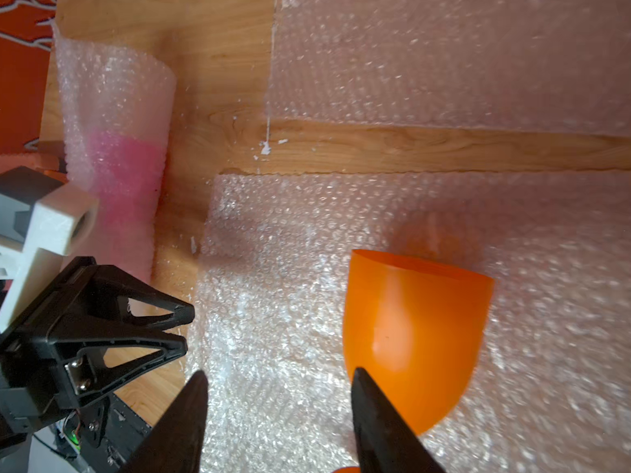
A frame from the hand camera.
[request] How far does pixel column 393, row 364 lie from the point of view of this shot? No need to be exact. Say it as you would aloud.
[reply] Sixteen centimetres.
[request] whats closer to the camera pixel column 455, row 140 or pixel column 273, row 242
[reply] Pixel column 455, row 140.
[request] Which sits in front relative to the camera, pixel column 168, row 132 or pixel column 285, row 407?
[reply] Pixel column 285, row 407.
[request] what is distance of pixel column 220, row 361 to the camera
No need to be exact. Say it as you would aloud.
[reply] Thirty centimetres.
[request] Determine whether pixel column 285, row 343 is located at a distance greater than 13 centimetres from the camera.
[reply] Yes.
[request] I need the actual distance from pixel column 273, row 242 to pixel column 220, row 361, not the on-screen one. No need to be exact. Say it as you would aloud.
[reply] Fourteen centimetres.
